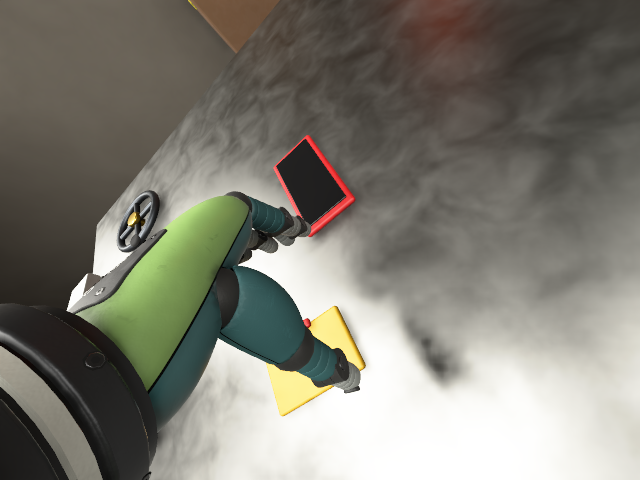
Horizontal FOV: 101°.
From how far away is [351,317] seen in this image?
0.854ft

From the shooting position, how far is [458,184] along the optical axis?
0.813 ft

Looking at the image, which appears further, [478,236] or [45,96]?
[45,96]

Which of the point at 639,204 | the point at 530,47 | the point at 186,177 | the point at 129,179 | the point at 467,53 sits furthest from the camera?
the point at 129,179

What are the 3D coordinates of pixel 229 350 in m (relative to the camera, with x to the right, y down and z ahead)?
(-0.114, 0.139, 0.332)

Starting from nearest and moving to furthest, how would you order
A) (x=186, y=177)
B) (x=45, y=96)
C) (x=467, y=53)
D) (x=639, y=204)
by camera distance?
1. (x=639, y=204)
2. (x=467, y=53)
3. (x=186, y=177)
4. (x=45, y=96)

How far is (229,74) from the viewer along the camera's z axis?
62.5 centimetres

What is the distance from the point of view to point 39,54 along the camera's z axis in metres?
1.070

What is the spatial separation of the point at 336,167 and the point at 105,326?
305mm

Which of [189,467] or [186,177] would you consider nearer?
[189,467]

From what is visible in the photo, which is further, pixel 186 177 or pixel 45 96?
pixel 45 96

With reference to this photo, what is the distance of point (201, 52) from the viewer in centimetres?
129.4

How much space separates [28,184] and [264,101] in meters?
1.630

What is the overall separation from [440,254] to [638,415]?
0.142 m

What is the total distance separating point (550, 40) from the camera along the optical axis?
247 millimetres

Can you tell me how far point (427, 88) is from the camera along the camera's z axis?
0.304 m

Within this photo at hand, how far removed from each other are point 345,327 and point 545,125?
249 millimetres

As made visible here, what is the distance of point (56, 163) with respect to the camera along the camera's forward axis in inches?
52.77

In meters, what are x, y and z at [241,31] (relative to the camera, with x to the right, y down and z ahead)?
(-0.283, -0.751, 0.949)

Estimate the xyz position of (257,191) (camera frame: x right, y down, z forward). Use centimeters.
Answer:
(-9.8, -7.6, 41.2)

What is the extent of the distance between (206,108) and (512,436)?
75.2 centimetres

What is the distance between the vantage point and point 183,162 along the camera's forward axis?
23.54 inches

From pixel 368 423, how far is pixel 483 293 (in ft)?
0.470
